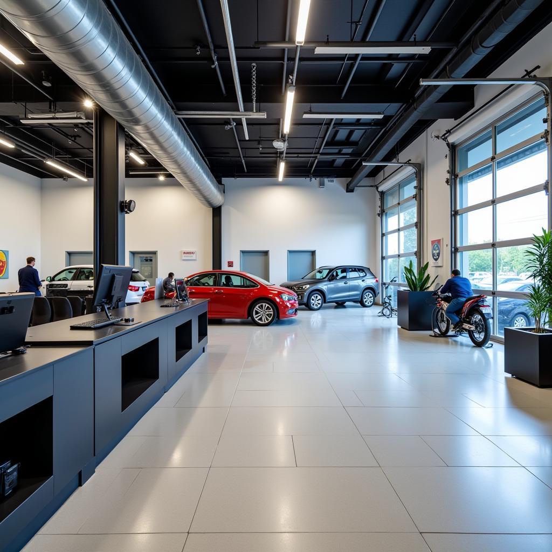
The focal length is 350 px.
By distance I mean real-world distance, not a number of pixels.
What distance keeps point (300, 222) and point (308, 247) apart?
951 mm

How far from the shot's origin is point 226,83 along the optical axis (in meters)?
6.39

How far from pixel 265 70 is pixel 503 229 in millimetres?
4916

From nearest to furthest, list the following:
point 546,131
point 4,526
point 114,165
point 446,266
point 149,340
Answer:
point 4,526 → point 149,340 → point 546,131 → point 114,165 → point 446,266

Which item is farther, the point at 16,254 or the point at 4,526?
the point at 16,254

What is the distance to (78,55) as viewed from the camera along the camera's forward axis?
3.44 meters

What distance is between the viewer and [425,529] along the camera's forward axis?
156cm

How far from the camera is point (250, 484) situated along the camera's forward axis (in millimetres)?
1909

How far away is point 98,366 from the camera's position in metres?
2.05

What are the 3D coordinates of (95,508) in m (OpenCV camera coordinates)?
(-0.89, 1.15, 1.71)

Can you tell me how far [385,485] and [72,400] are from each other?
172cm

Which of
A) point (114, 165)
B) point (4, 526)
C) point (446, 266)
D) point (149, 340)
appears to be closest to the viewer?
point (4, 526)

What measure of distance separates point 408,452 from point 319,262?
1055 centimetres

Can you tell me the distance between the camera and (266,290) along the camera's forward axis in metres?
7.71

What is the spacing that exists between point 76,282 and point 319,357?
7.59 meters

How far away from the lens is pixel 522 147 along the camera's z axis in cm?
533

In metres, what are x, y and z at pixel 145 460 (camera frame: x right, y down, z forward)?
(-0.82, 1.16, 2.18)

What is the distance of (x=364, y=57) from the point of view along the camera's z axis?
5.65 m

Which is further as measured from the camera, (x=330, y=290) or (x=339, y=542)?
(x=330, y=290)

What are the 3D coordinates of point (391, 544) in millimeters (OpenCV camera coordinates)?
(492, 1146, 1481)

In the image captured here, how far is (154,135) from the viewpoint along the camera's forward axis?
18.9 ft

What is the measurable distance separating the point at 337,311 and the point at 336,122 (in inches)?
205

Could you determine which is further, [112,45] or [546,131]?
[546,131]
